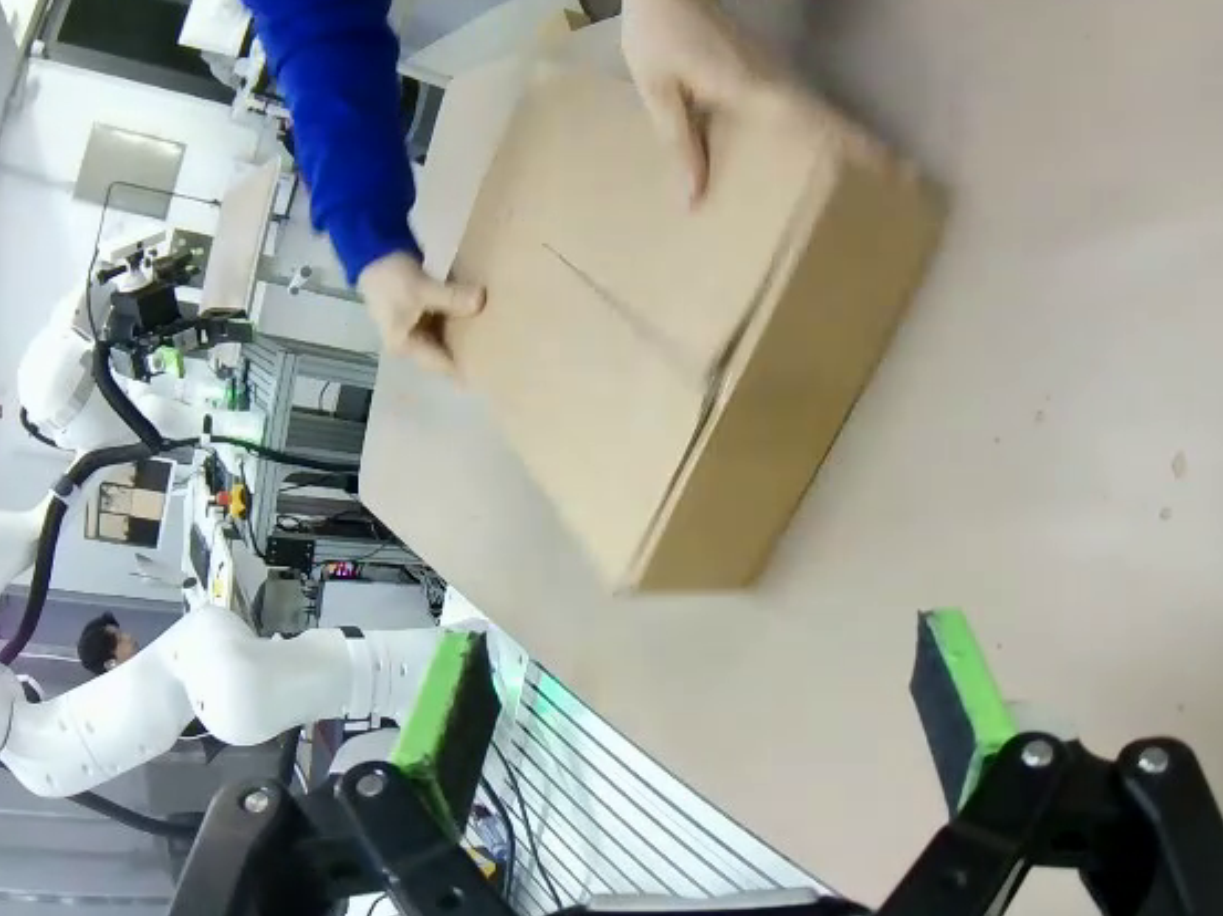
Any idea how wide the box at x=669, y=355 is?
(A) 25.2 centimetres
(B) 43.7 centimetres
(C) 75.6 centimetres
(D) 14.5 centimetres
A
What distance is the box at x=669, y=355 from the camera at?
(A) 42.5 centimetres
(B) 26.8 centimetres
A
